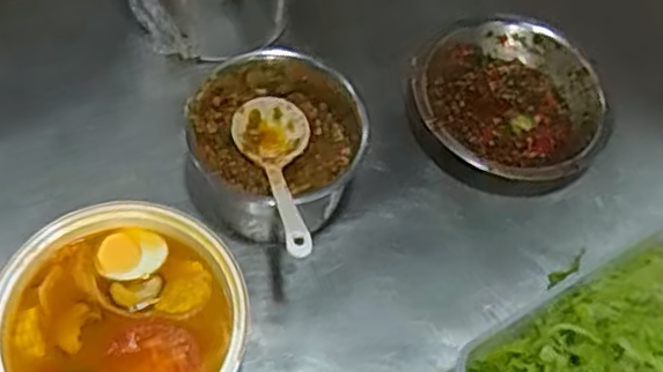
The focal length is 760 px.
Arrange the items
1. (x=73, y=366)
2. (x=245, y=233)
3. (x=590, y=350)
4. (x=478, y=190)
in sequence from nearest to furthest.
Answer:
(x=73, y=366), (x=590, y=350), (x=245, y=233), (x=478, y=190)

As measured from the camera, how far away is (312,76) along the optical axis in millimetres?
612

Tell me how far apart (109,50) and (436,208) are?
0.338 meters

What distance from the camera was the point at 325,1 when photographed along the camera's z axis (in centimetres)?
81.4

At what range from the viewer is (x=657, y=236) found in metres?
0.646

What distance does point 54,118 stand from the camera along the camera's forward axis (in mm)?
658

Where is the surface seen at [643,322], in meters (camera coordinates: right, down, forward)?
(0.224, 0.098, 0.568)

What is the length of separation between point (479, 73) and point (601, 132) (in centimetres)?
12.2

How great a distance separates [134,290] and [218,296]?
0.060 m

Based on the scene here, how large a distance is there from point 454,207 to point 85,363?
1.094 feet

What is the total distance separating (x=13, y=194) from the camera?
2.044ft

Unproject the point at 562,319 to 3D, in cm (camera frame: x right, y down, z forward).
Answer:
(16.3, 9.4, 55.6)

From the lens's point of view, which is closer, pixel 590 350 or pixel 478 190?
pixel 590 350

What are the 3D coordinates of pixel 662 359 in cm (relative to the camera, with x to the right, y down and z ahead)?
(23.3, 12.3, 56.1)

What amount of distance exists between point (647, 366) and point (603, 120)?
0.679 ft

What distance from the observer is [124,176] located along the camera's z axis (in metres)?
0.645

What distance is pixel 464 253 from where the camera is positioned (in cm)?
64.5

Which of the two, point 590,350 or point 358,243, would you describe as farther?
point 358,243

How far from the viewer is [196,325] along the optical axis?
1.700ft

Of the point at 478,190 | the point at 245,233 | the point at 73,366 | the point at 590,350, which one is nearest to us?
the point at 73,366

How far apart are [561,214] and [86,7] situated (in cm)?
48.1

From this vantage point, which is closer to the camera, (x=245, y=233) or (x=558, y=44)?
(x=245, y=233)

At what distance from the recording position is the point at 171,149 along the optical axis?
0.652m
